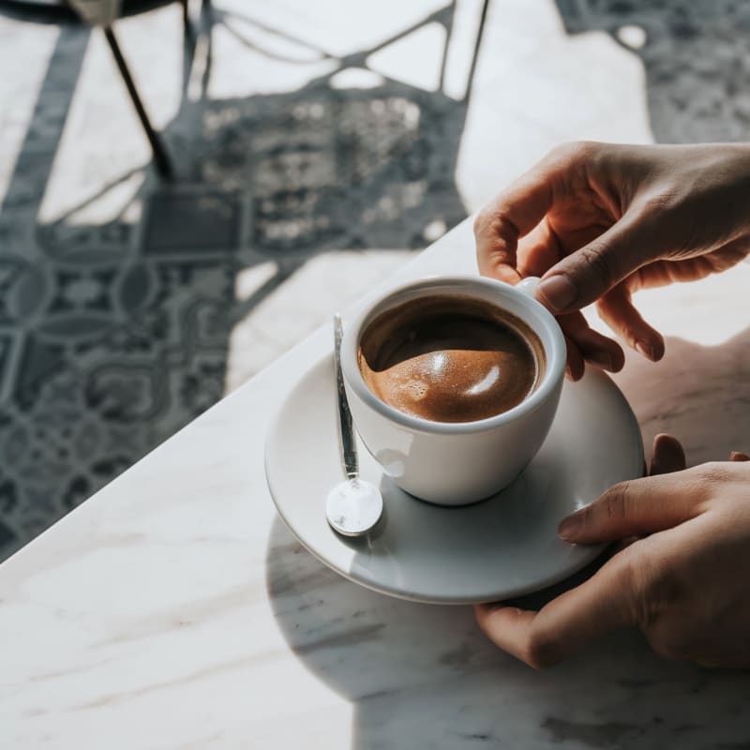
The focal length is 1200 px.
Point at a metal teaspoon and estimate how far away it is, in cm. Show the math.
Pixel: (352, 492)
Endpoints: (337, 312), (357, 535)
Apparent size = √((357 − 337)² + (535 − 312)²) = 224 px
Real size ≈ 8.7 cm
Depth = focal length × real size ÷ apparent size = 1200 × 8.7 ÷ 224 = 46.6 cm
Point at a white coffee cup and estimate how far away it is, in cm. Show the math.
Pixel: (457, 442)
Endpoints: (411, 493), (525, 279)
Apparent size = √((525 − 411)² + (493 − 279)²) = 242 px
Real size ≈ 9.1 cm
Depth = focal length × real size ÷ apparent size = 1200 × 9.1 ÷ 242 = 45.1 cm
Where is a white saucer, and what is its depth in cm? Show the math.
Pixel: (465, 532)
Endpoints: (277, 506), (639, 475)
Apparent size = √((639 − 277)² + (506 − 475)²) = 363 px
Real size ≈ 14.2 cm
Depth = focal length × real size ÷ apparent size = 1200 × 14.2 ÷ 363 = 46.9 cm
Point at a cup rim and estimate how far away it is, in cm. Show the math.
Pixel: (461, 287)
Endpoints: (341, 356), (564, 352)
Apparent size = √((564 − 341)² + (356 − 352)²) = 223 px
Real size ≈ 8.4 cm
Depth = focal length × real size ÷ apparent size = 1200 × 8.4 ÷ 223 = 45.2 cm
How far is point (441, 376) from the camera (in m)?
0.48
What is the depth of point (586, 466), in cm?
47.9
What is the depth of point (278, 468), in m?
0.48
